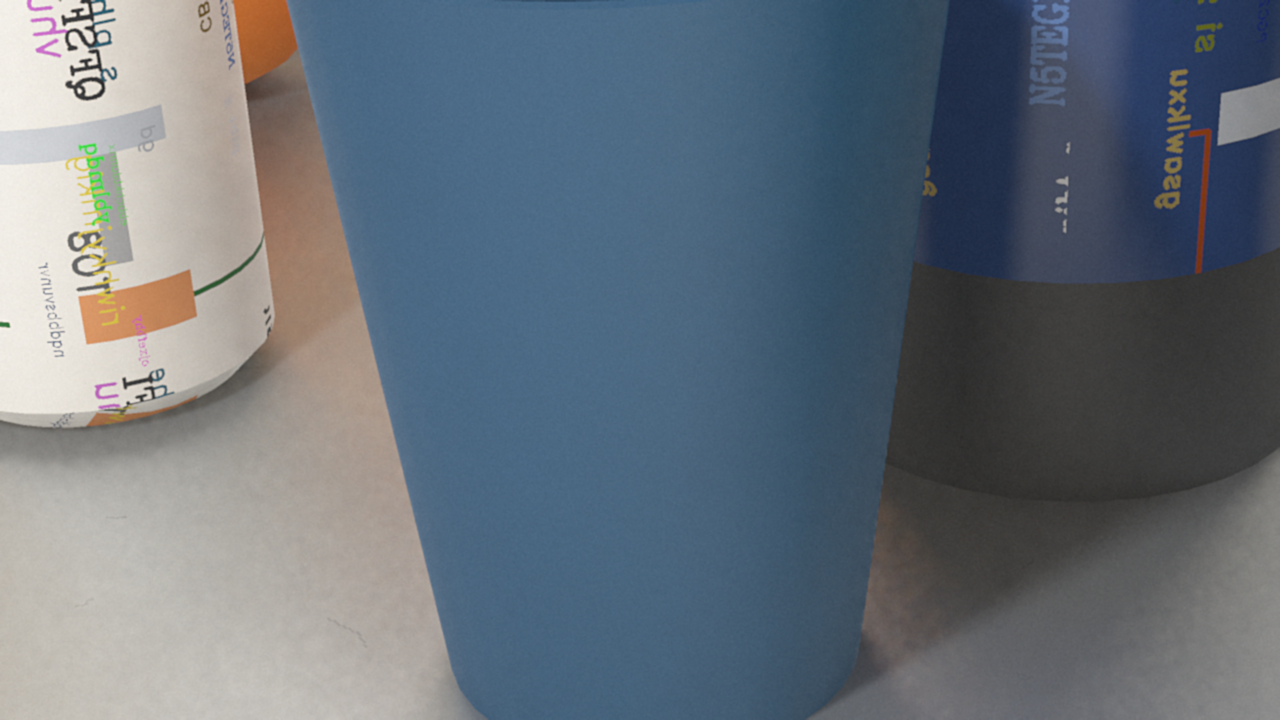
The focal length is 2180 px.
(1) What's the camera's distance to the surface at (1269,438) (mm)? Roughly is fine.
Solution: roughly 373 mm
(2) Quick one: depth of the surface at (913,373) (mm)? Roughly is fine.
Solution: roughly 366 mm
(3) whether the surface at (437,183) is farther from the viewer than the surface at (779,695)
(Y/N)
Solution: N
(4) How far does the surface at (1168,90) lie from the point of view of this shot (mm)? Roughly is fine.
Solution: roughly 332 mm
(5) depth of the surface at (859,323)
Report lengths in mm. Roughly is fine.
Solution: roughly 281 mm
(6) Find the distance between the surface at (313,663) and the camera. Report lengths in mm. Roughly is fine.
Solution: roughly 331 mm
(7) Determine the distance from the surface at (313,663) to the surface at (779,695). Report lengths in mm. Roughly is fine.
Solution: roughly 74 mm
